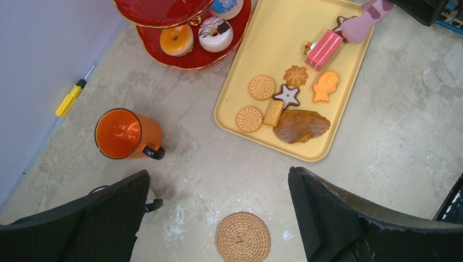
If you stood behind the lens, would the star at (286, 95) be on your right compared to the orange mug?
yes
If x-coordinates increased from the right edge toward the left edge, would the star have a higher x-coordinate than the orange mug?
no
